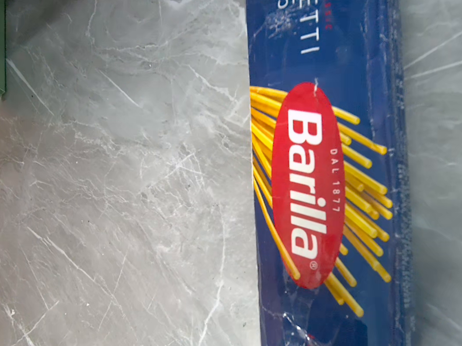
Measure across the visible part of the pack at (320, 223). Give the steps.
Physical size ≈ 6.7 cm
Edges: (256, 226), (408, 219)
Size in the image = √((408 - 256)² + (226 - 219)²) = 152 px
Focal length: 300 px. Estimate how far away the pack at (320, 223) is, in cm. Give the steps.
Depth = focal length · physical size / size in the image = 300 · 6.7 / 152 = 13.2 cm
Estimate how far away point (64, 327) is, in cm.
27.7
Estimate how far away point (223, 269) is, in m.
0.196
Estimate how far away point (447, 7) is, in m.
0.141
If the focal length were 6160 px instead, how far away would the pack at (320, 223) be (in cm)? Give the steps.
Depth = focal length · physical size / size in the image = 6160 · 6.7 / 152 = 271.5 cm
